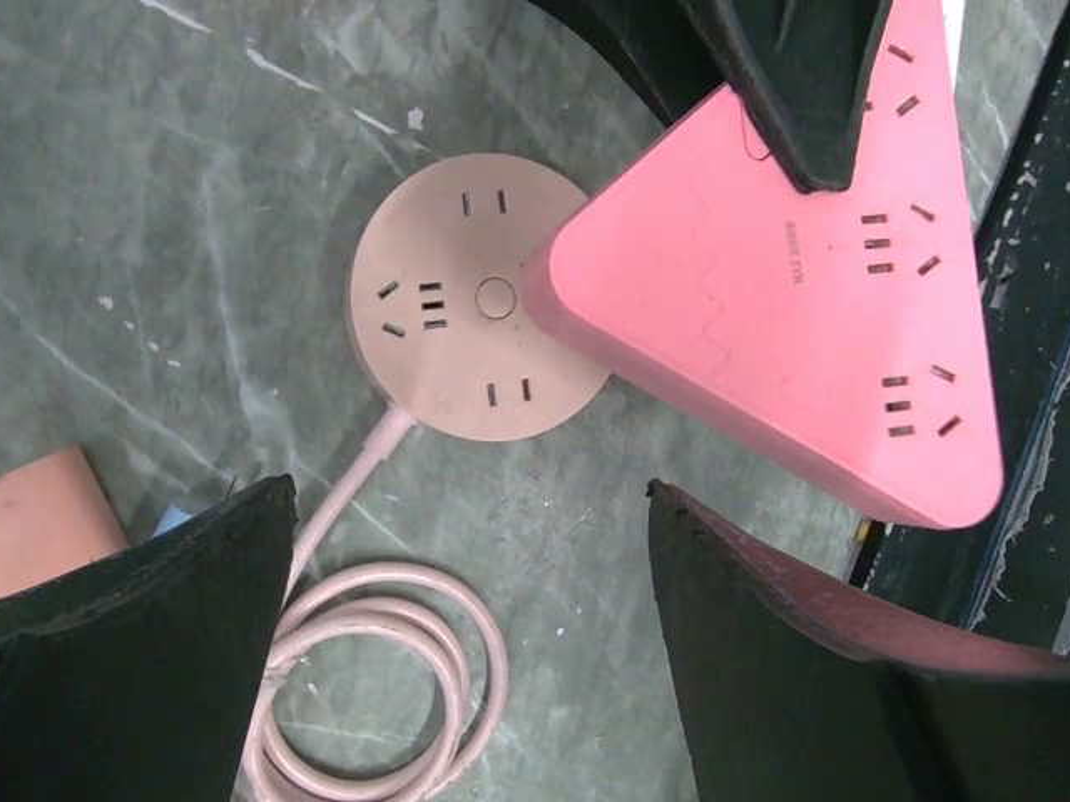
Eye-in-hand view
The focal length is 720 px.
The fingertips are 12.9cm off the table.
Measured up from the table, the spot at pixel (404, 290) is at 2.9cm.
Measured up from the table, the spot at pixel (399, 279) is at 2.9cm.
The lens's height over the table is 27.4cm.
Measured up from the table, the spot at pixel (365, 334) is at 2.9cm.
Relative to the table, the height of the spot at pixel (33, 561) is 2.8cm.
